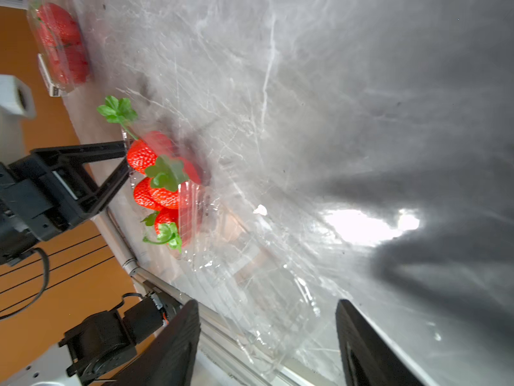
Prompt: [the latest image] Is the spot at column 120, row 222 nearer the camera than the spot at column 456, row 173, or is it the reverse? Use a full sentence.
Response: Checking the spot at column 120, row 222 against the spot at column 456, row 173, the one with less depth is the spot at column 456, row 173.

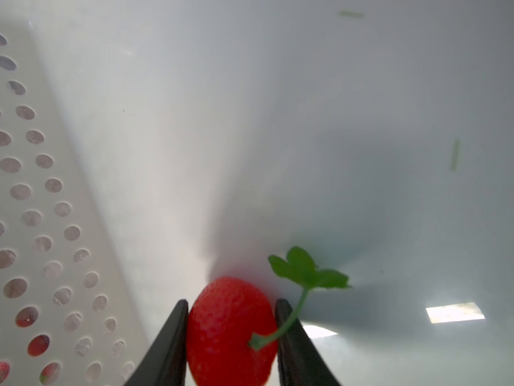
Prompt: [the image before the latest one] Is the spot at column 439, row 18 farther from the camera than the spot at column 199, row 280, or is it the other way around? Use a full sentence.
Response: As for the spot at column 439, row 18 and the spot at column 199, row 280, the farther away is the spot at column 199, row 280.

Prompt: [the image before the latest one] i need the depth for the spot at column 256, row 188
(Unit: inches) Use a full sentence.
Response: The spot at column 256, row 188 appears at a camera distance of 5.7 inches.

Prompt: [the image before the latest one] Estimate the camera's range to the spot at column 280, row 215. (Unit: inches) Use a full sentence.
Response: The spot at column 280, row 215 is at a depth of 5.4 inches.

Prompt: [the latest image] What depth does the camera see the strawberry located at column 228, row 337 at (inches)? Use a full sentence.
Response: The estimated depth of the strawberry located at column 228, row 337 from the camera is 2.8 inches.

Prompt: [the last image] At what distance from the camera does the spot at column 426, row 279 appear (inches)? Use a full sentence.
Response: The z-distance from the camera to the spot at column 426, row 279 is 3.1 inches.

